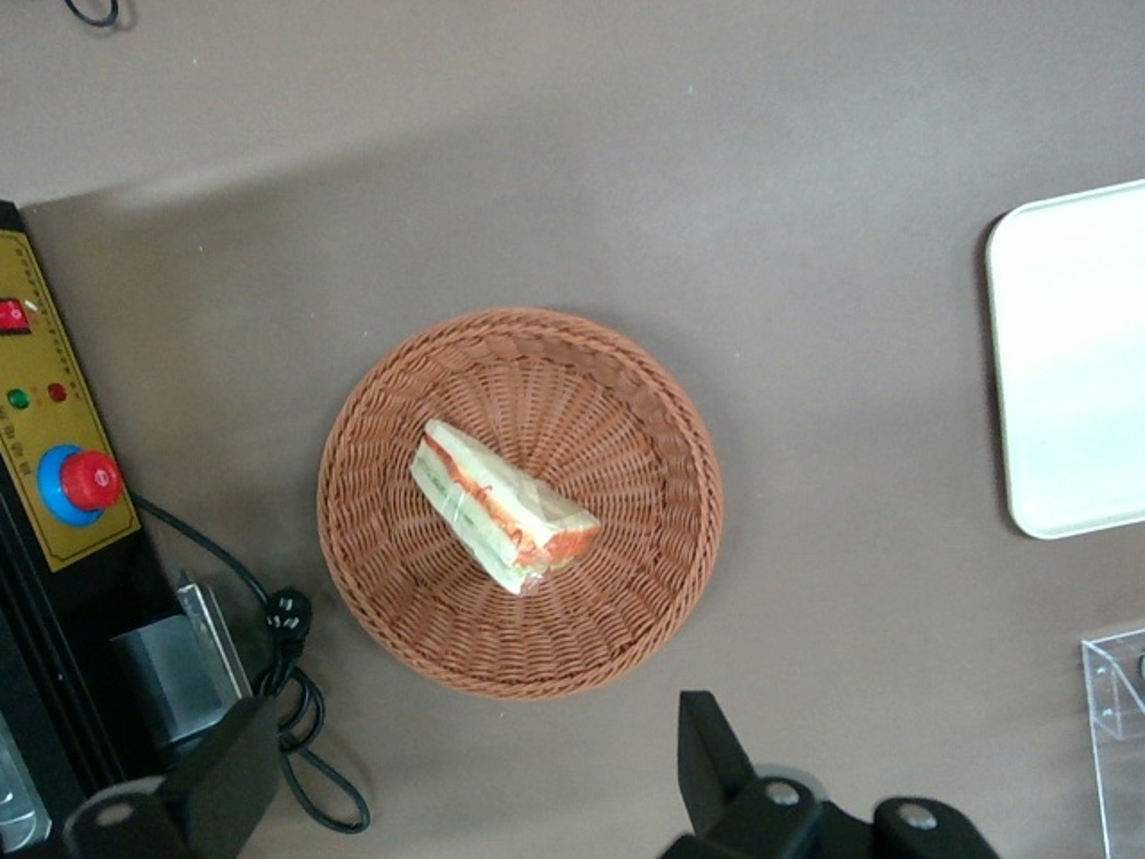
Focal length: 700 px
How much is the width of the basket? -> Roughly 11.5 in.
